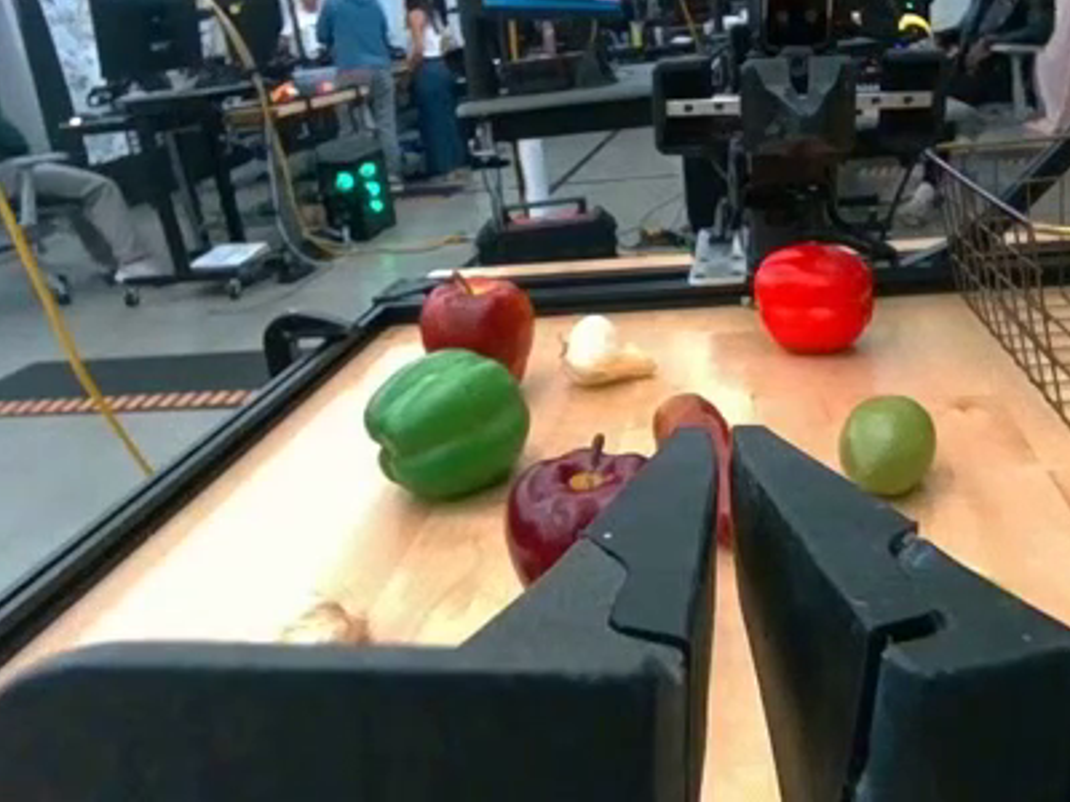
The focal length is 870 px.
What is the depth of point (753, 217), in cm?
75.3
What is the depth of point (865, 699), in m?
0.062
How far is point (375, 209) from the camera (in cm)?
452.0
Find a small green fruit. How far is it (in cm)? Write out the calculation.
Position in the image: (884, 437)
Endpoints: (841, 446), (934, 446)
Apparent size = 934 - 841 = 93 px
Real size ≈ 4.8 cm
Distance = focal length · real size / apparent size = 870 · 4.8 / 93 = 44.9 cm
